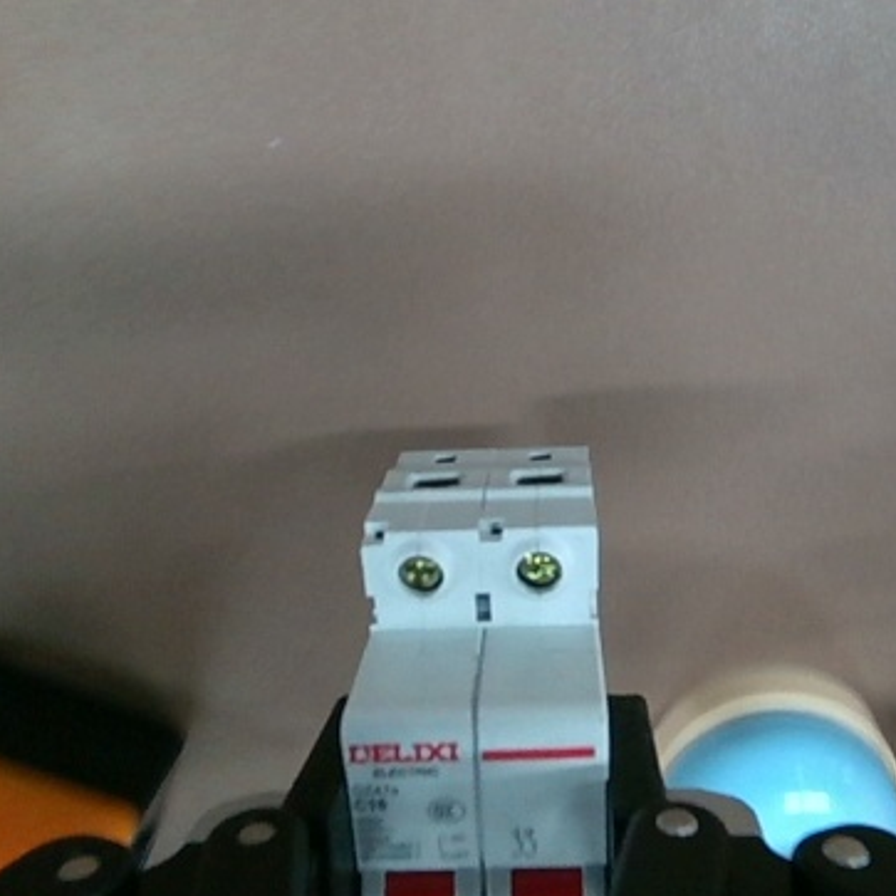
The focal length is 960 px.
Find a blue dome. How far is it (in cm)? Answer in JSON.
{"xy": [803, 771], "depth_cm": 21.1}
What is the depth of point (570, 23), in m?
0.193
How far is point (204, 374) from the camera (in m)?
0.216
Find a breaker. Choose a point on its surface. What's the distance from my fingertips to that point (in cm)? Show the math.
Where the fingertips would meet: pixel (489, 746), depth ~ 16.4 cm
Breaker: pixel (478, 701), depth ~ 13.3 cm
Ahead = object depth - fingertip depth = 13.3 - 16.4 = -3.1 cm
Right of the fingertips ~ 0.1 cm
Down from the fingertips ~ -1.7 cm
Distance = sqrt(ahead**2 + right**2 + down**2) = sqrt((-3.1)**2 + 0.1**2 + (-1.7)**2) = 3.5 cm
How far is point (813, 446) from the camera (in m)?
0.218
